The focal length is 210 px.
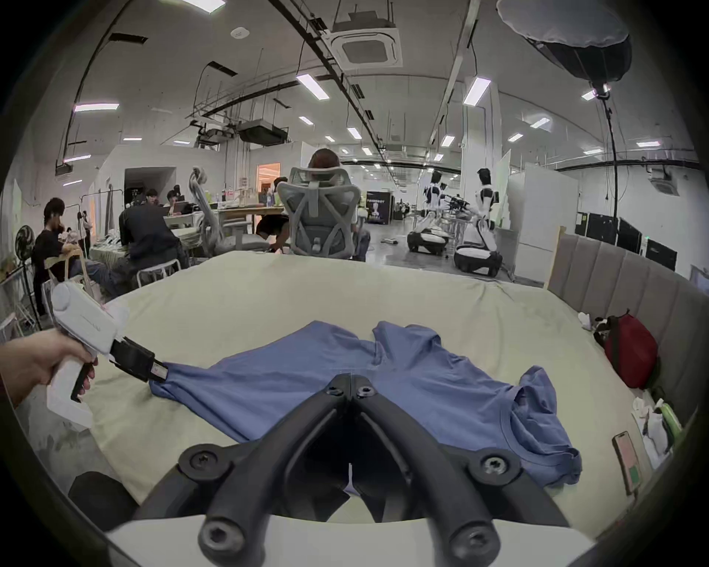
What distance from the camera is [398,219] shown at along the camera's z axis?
275.48 inches

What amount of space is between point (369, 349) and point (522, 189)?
3336 millimetres

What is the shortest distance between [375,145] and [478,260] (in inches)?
258.26

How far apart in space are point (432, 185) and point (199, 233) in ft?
11.50

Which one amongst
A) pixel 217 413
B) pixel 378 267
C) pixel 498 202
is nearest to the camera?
pixel 217 413

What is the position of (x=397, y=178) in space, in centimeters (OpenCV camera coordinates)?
(162.0, -393.4, 712.2)

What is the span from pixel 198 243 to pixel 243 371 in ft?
6.30

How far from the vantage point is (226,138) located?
5.10 metres

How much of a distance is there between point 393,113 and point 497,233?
19.358 feet

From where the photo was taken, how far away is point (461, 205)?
2558 millimetres

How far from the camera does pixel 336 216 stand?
126.5cm

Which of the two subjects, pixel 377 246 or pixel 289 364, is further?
pixel 377 246

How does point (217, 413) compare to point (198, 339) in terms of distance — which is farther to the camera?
point (198, 339)

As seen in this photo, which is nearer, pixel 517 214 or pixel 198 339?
pixel 198 339

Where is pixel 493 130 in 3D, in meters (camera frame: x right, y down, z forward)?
(3.725, -4.119, 3.801)

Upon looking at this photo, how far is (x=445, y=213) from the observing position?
137.46 inches

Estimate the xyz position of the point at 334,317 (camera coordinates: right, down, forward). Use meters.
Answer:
(-0.056, 0.091, 0.563)

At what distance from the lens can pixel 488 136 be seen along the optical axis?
394.0 cm

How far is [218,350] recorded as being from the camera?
0.38m

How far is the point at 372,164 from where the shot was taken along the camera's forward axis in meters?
7.08

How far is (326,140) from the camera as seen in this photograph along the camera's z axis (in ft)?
22.28

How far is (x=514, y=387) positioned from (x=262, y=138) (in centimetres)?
774.1

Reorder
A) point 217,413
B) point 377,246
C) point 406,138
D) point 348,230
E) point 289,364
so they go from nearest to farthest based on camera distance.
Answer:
1. point 217,413
2. point 289,364
3. point 348,230
4. point 377,246
5. point 406,138
